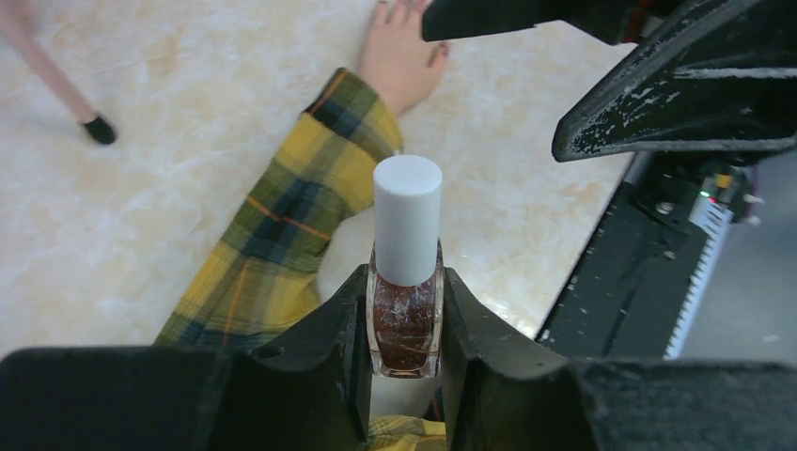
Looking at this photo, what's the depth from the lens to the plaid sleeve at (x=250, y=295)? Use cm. 29.7 cm from the camera.
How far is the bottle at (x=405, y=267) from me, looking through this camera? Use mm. Looks like 102 mm.
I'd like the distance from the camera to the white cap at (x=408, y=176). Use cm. That's 8.9 cm.
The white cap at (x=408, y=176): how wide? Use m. My estimate is 0.015 m.
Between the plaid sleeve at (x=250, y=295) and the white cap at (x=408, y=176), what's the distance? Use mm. Roughly 245 mm.
